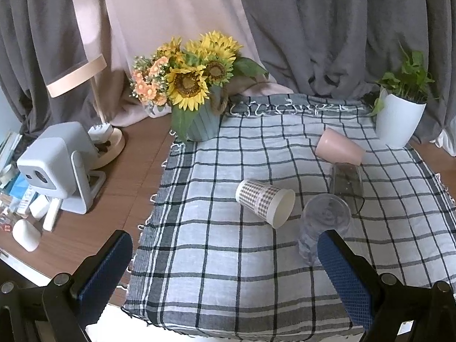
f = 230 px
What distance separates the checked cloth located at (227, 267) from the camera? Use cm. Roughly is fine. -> 35 cm
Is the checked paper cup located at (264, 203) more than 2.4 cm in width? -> yes
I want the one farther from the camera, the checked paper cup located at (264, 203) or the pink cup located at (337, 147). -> the pink cup
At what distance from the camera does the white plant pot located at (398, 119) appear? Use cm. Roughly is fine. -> 45 cm
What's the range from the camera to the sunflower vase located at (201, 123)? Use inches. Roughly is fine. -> 22 in
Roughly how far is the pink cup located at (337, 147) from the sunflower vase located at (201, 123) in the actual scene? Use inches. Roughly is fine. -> 13 in
